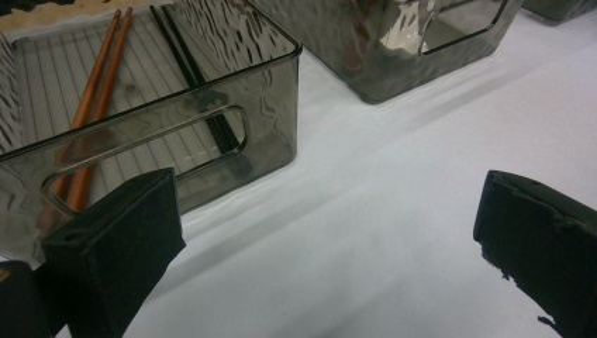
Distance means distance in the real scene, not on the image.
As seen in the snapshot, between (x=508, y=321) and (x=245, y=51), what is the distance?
0.208m

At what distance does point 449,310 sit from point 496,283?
1.17 inches

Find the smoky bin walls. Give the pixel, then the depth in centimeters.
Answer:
(275,106), 15.2 centimeters

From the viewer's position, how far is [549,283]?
67mm

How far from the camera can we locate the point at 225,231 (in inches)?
6.58

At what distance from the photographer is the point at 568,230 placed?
2.41 inches

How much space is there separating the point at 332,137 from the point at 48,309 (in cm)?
17.8

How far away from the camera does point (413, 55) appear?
8.33 inches

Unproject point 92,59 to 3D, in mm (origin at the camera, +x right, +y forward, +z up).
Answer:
(-179, 262, 95)

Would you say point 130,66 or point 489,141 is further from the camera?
point 130,66

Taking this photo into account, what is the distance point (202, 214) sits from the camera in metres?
0.173

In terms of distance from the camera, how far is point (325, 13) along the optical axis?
228 mm

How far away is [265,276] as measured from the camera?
152mm

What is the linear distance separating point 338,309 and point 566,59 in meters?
0.304

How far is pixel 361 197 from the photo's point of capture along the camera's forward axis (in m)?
0.181

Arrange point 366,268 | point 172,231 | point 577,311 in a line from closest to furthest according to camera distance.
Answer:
1. point 577,311
2. point 172,231
3. point 366,268

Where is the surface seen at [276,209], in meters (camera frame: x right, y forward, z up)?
(-0.013, 0.176, -0.023)

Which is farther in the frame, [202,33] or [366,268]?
[202,33]
